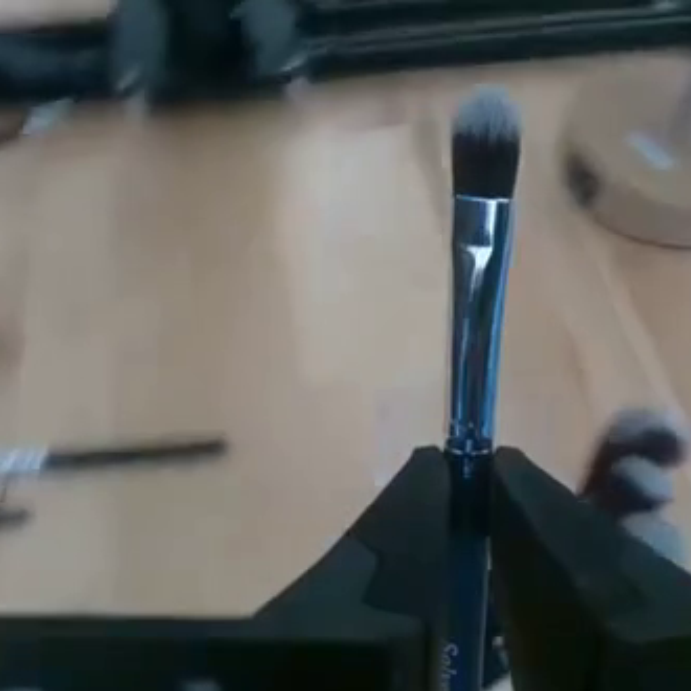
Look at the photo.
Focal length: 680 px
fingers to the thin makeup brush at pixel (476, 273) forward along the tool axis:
0.9 centimeters.
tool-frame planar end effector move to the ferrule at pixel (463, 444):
0.2 centimeters to the left / 0.8 centimeters up.
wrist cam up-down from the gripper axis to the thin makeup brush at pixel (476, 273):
3.3 centimeters up.
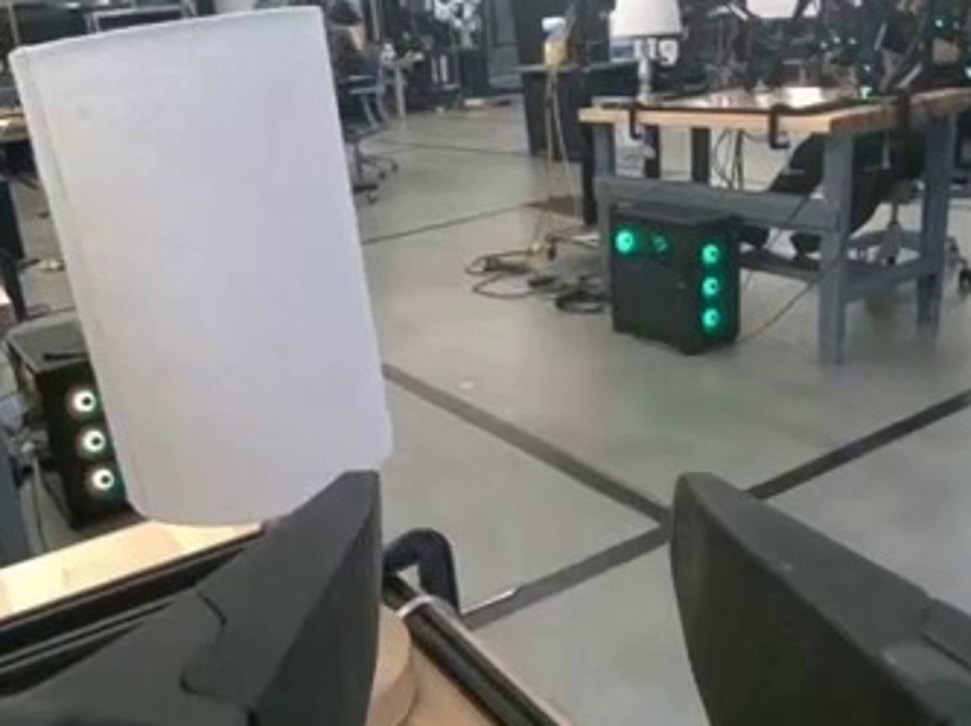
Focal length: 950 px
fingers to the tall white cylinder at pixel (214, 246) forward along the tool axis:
36.8 centimeters.
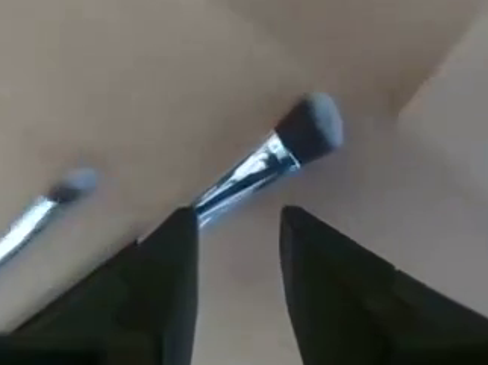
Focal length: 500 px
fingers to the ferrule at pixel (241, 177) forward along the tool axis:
2.6 centimeters.
